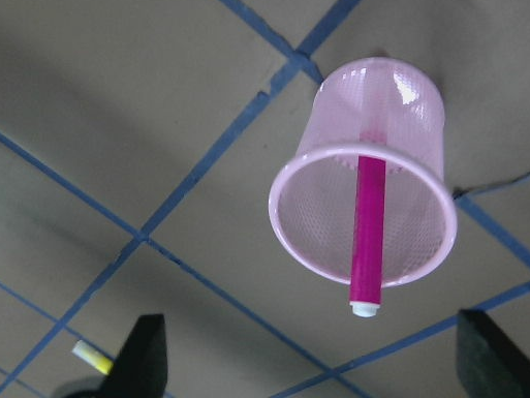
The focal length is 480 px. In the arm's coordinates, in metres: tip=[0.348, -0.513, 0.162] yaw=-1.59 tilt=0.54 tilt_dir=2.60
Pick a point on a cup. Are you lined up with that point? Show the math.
Cup: pixel (396, 102)
Where the gripper would land: (354, 155)
Offset right in the image ≈ 0.018 m
Offset up in the image ≈ 0.023 m
Image right, in the arm's axes = (cos(yaw), sin(yaw)) = (cos(-1.59), sin(-1.59)) = (-0.019, -1.000)
Image up, in the arm's axes = (-sin(yaw), cos(yaw)) = (1.000, -0.019)
Move = offset right * image right + offset up * image up = 0.018 * (-0.019, -1.000) + 0.023 * (1.000, -0.019) = (0.023, -0.018) m
New position = tip + move = (0.348, -0.513) + (0.023, -0.018) = (0.371, -0.531) m
Distance to move = sqrt(0.023^2 + (-0.018)^2) = 0.029 m
Lined up (within 0.02 m)? 0.029 >= 0.02, so no
